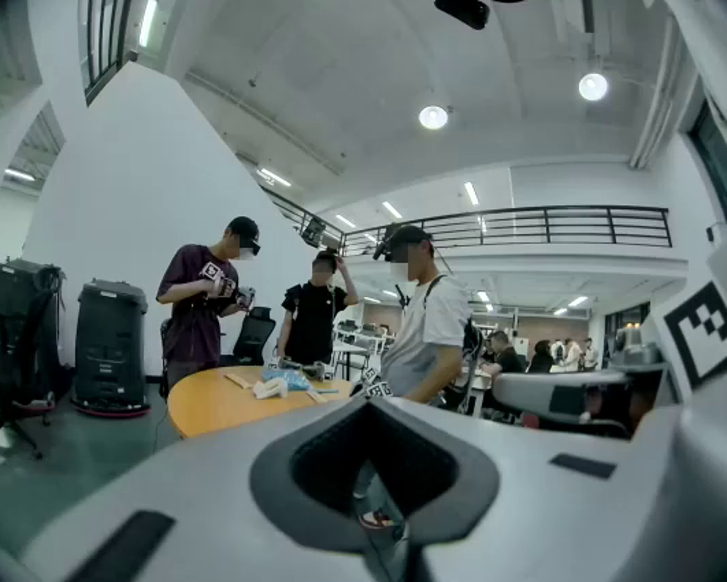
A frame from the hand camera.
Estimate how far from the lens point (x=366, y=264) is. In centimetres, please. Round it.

approx. 524 centimetres

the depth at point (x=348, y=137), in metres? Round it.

approx. 4.54 metres

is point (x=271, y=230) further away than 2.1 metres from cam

yes

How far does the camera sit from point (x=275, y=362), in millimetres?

approx. 1151 millimetres

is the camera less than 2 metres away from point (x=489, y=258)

no

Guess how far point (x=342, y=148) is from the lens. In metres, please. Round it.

approx. 4.88 metres

